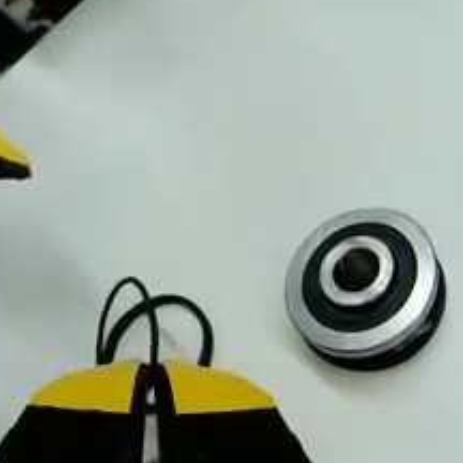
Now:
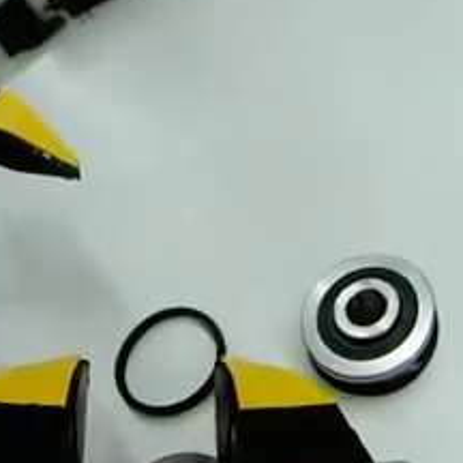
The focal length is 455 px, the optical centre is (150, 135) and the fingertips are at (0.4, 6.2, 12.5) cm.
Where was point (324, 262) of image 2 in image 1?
[307, 226]
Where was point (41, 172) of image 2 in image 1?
out of view
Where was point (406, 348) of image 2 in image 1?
[408, 311]
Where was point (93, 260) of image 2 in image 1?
[72, 258]
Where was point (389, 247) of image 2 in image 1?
[375, 200]
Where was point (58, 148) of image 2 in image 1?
[6, 149]
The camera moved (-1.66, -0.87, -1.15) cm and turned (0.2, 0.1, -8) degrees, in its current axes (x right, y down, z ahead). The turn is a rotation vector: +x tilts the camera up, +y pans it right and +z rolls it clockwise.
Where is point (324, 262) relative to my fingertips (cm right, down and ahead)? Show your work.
In image 1: (307, 226)
Lens distortion: too large to triangulate
Depth ≈ 15.7 cm
Right of the camera ≈ 6.5 cm
Down from the camera ≈ 4.8 cm
From the fingertips = (right, down, depth) − fingertips = (6.5, 4.8, 15.7) − (0.4, 6.2, 12.5) = (6.1, -1.4, 3.2) cm
Between the fingers? no
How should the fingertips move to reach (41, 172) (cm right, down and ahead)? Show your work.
In image 1: out of view, so can't triangulate
Depth ≈ 18.1 cm
Right of the camera = (x − centre x) × depth / focal length = (41 − 150) × 18.1 / 455 = -4.3 cm
Down from the camera = (y − centre y) × depth / focal length = (172 − 135) × 18.1 / 455 = 1.5 cm
From the fingertips = (right, down, depth) − fingertips = (-4.3, 1.5, 18.1) − (0.4, 6.2, 12.5) = (-4.7, -4.7, 5.6) cm
Between the fingers? no
